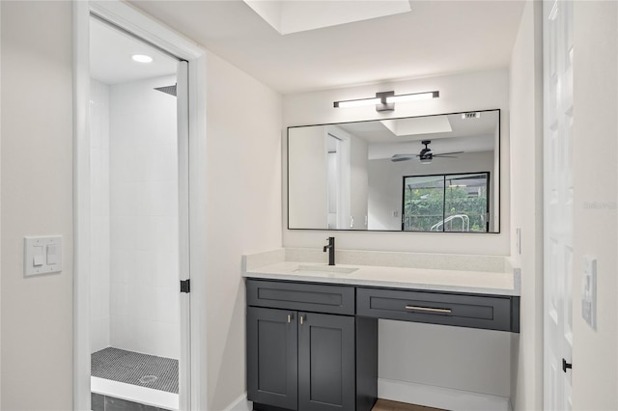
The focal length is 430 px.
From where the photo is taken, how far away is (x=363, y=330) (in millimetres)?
2666

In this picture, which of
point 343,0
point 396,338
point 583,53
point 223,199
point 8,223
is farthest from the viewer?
point 396,338

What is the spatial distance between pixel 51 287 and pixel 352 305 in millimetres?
1592

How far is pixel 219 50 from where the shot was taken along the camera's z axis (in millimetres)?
2416

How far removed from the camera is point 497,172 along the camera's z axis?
2787 mm

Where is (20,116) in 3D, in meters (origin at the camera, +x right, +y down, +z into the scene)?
(-0.93, -0.29, 1.38)

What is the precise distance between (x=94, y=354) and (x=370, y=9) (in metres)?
3.39

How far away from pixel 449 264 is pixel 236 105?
5.75ft

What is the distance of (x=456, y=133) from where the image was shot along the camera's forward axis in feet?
9.53

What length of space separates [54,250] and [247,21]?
4.37ft

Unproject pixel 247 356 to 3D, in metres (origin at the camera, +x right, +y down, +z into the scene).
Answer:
(-0.40, 0.98, 2.77)

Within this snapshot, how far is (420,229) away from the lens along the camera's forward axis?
2990 mm

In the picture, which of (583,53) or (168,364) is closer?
(583,53)

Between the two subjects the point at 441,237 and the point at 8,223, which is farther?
the point at 441,237

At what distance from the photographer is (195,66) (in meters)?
2.30

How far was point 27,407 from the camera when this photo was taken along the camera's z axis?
4.58 ft

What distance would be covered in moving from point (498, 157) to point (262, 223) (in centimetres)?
166

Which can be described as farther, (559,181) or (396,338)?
(396,338)

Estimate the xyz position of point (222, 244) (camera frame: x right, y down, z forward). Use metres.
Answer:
(-0.51, 0.23, 2.52)

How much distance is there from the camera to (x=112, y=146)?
3.71 metres

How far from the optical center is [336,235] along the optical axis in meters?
3.22

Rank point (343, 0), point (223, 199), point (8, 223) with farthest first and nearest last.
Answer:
point (223, 199) → point (343, 0) → point (8, 223)

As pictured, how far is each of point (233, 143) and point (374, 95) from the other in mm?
1125
